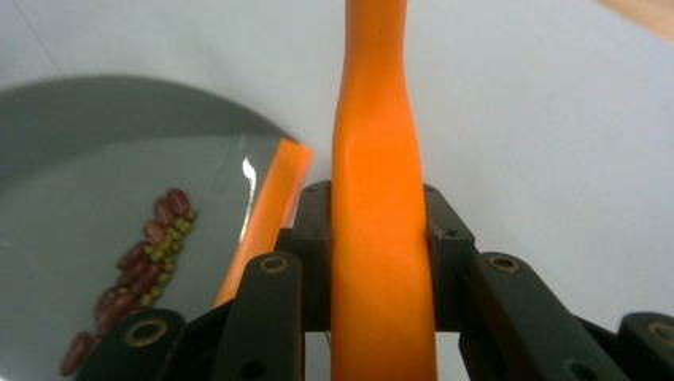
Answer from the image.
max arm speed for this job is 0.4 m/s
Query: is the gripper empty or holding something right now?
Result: it's holding something, with its black fingers on either side of an orange object.
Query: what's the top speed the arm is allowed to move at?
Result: the arm can move at up to 0.4 m/s.
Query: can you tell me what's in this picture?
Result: a black gripper is holding a smooth orange object over a pale surface, next to a grey rounded container with dark red beans and small greenish-yellow bits in it.
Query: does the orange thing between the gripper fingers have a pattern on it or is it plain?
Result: it's plain orange with a smooth surface and no pattern.
Query: From the camera, how far is the beans at pixel column 148, row 262? A rough figure will do.
Result: 15 cm.
Query: From the camera, how far is point column 444, row 145? A rough figure will do.
Result: 18 cm.
